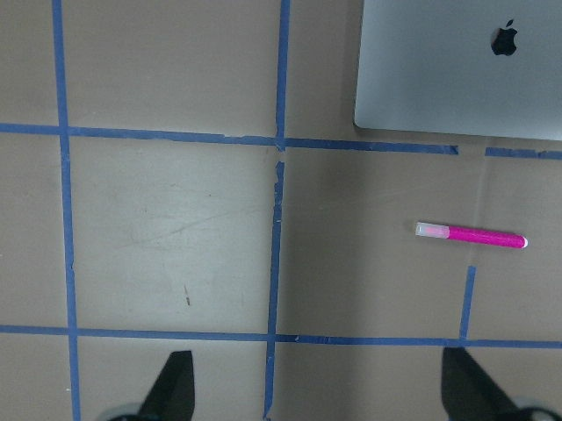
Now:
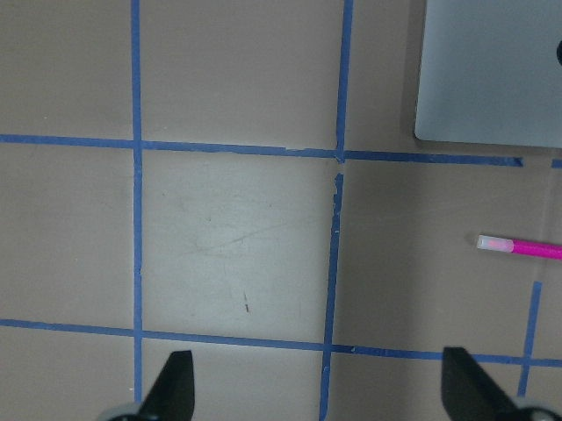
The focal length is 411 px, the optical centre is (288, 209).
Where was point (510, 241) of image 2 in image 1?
[446, 228]
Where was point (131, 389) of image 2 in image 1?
[68, 390]
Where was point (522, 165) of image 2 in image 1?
[457, 153]
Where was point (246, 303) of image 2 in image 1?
[187, 296]
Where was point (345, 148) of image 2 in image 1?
[285, 136]
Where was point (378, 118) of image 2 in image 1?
[317, 106]
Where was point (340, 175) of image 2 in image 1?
[280, 164]
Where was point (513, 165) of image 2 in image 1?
[449, 153]
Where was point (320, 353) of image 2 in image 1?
[264, 343]
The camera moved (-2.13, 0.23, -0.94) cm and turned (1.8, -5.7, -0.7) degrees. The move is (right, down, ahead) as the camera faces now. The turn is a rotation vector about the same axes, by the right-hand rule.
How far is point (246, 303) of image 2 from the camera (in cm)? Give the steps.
Same point in image 1: (187, 296)
Lens distortion: small
With the camera's turn undone = (187, 296) rotated by (-1.8, 5.7, 0.7) degrees = (228, 307)
Shift in x = 228 − 246 = -18 px
Pixels from centre = 228 − 288 = -60 px
Depth = (focal length × move right − pixels from centre × move ahead) / shift = (411 × (-2.13) − (-60) × (-0.94)) / (-18) = (-875.43 − 56.4) / (-18) = -931.83 / (-18) = 51.8 cm
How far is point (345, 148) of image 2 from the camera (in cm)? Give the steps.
Same point in image 1: (285, 136)
Lens distortion: small
With the camera's turn undone = (285, 136) rotated by (-1.8, 5.7, 0.7) degrees = (327, 149)
Shift in x = 327 − 345 = -18 px
Pixels from centre = 327 − 288 = 39 px
Depth = (focal length × move right − pixels from centre × move ahead) / shift = (411 × (-2.13) − 39 × (-0.94)) / (-18) = (-875.43 − (-36.66)) / (-18) = -838.77 / (-18) = 46.6 cm
